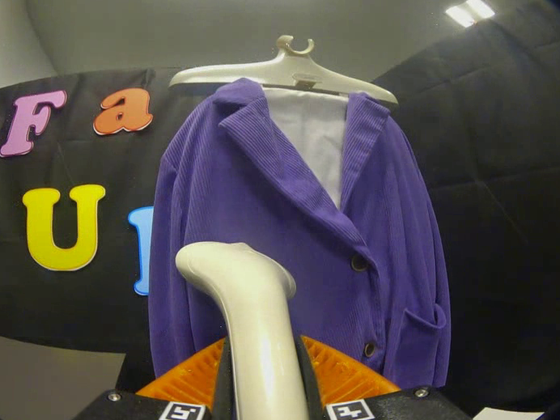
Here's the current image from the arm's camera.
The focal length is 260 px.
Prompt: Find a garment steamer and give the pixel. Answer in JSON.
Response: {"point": [261, 375]}

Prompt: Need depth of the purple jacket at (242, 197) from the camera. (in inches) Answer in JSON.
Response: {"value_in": 11.0}

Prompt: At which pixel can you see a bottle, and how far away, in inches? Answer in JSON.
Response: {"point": null, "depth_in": null}

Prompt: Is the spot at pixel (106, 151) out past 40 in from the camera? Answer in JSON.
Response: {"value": false}

